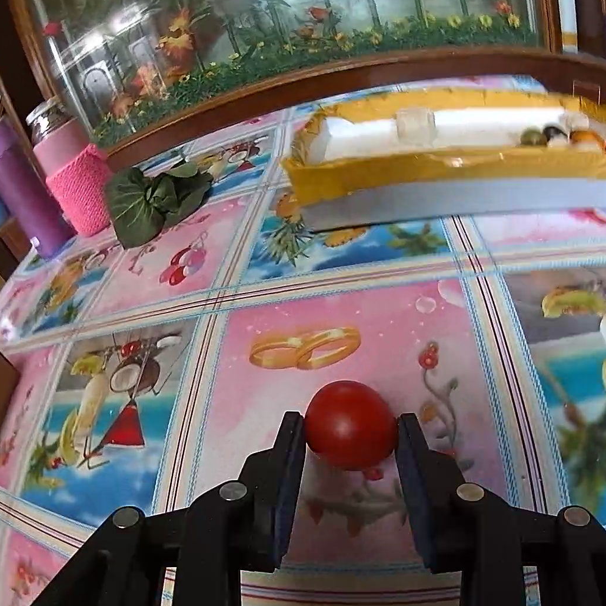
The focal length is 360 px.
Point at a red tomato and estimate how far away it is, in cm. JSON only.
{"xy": [350, 424], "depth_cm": 11.0}
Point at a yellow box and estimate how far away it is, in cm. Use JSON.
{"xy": [488, 167], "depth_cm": 17.6}
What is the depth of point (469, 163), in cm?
17.5
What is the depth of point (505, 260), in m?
0.178
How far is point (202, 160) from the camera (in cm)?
38.9
